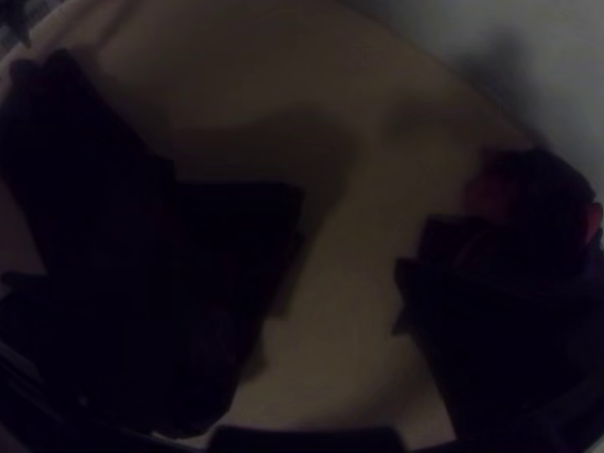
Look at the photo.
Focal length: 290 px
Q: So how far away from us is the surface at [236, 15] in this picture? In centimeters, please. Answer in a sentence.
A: The distance from the camera to the surface at [236, 15] is 35.1 cm.
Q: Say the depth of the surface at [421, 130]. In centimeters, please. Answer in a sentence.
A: In this image, the depth of the surface at [421, 130] is roughly 31.8 cm.
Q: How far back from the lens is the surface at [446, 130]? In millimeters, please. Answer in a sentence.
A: Along the camera's viewing axis, the surface at [446, 130] is 321 mm out.
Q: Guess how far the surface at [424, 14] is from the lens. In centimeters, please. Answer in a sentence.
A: From the viewpoint of this photo, the surface at [424, 14] is 39.4 cm away.
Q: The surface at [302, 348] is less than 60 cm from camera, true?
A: Yep.
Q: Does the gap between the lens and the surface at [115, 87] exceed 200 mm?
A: Yep.
